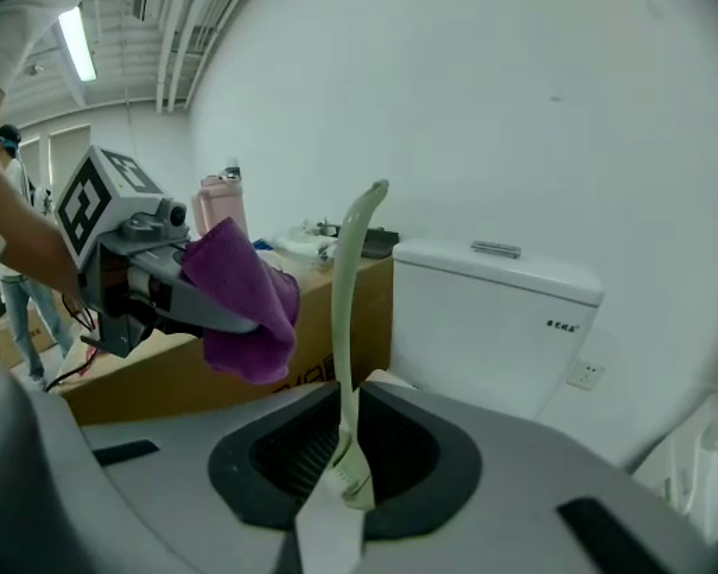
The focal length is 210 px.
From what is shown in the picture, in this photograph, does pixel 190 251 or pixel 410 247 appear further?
pixel 410 247

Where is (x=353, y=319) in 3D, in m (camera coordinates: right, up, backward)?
(-0.015, -0.089, -0.566)

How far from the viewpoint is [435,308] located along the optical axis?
1.284 ft

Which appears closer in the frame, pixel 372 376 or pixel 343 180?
pixel 372 376

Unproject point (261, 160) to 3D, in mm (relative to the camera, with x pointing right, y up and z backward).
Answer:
(-572, 749, -1052)

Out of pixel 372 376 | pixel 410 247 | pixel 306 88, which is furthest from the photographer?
pixel 306 88

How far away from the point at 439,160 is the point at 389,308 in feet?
1.509

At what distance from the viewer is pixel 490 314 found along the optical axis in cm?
32.0

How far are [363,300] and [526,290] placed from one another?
38.6 centimetres

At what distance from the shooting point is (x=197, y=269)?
11.7 centimetres

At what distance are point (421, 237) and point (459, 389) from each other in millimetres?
410

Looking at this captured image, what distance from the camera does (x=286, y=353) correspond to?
0.157 meters

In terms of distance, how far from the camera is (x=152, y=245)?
0.125 metres

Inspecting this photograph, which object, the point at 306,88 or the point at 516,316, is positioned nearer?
the point at 516,316

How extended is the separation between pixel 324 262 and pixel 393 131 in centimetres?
44.1

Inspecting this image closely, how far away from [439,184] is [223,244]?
1.795 feet

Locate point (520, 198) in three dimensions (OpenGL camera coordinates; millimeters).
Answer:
(366, 195, -389)

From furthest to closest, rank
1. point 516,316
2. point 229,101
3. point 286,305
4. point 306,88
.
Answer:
point 229,101 → point 306,88 → point 516,316 → point 286,305

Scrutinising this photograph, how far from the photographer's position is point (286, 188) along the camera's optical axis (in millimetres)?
967

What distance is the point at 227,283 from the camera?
0.124m

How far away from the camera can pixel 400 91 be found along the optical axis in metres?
0.461

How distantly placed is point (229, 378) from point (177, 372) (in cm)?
9.4

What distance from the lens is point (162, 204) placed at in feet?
0.450
